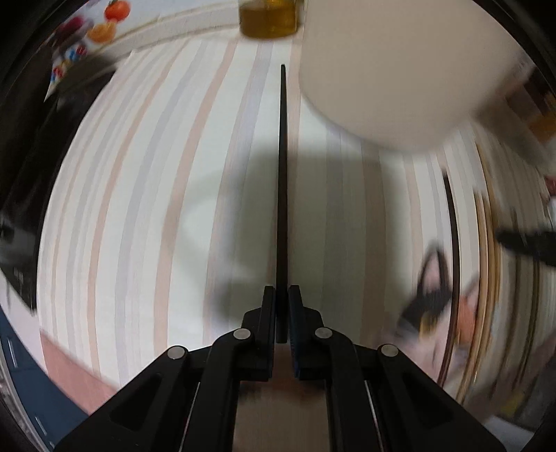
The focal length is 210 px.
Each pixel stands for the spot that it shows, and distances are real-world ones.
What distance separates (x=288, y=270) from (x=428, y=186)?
131mm

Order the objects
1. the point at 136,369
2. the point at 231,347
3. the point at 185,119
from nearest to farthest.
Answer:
the point at 231,347 → the point at 136,369 → the point at 185,119

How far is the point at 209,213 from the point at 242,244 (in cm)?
3.1

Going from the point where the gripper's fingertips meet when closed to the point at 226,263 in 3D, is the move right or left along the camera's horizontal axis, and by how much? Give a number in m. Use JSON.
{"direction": "left", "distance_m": 0.033}

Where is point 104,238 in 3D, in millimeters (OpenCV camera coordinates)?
(-145, 2, 133)

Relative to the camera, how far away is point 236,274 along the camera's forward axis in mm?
128

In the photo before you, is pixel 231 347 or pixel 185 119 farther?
pixel 185 119

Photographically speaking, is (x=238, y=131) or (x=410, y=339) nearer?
(x=410, y=339)

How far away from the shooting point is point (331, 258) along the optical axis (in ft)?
0.425

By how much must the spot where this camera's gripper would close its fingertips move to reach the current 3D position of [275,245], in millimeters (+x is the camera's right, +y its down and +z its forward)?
(-2, -29, 1)

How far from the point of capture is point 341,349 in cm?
6.5

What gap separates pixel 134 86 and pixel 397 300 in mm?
358

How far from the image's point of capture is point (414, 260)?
0.129 m

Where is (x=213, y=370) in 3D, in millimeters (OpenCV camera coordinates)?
(-21, 41, 54)

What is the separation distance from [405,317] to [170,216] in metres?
0.179

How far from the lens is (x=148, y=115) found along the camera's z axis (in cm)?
15.8

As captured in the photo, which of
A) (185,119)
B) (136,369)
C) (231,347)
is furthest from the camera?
(185,119)

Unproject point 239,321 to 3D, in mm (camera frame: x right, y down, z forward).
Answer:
(-25, 52, 122)

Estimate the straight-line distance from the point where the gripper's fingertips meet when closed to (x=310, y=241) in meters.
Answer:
0.037

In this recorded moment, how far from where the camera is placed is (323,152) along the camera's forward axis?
0.475ft

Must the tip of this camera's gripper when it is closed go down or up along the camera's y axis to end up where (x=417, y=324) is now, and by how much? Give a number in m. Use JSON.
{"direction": "down", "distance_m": 0.028}

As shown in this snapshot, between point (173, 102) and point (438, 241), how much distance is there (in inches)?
10.48

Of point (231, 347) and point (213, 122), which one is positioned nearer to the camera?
point (231, 347)

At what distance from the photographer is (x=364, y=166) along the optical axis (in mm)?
143

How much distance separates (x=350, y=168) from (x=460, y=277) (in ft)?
0.422

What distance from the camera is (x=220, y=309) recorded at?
12.4cm

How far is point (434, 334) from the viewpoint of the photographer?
0.384ft
